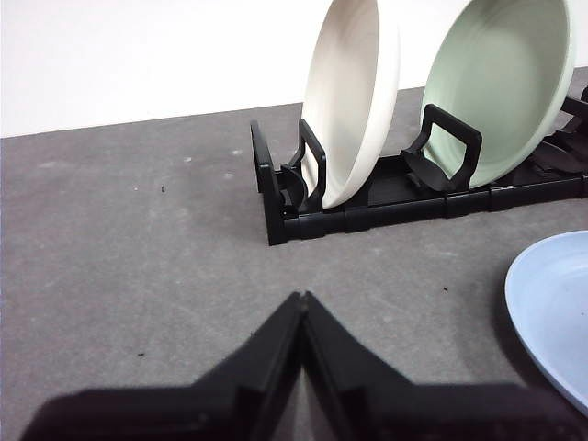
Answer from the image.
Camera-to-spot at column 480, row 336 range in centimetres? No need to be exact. Approximately 27 centimeters.
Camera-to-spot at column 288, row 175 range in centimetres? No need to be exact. Approximately 44 centimeters.
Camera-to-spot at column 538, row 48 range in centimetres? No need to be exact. Approximately 36 centimeters.
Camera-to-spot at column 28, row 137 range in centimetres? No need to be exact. Approximately 67 centimeters.
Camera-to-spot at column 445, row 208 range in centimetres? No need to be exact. Approximately 39 centimeters.
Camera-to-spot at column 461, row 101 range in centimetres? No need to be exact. Approximately 45 centimeters.
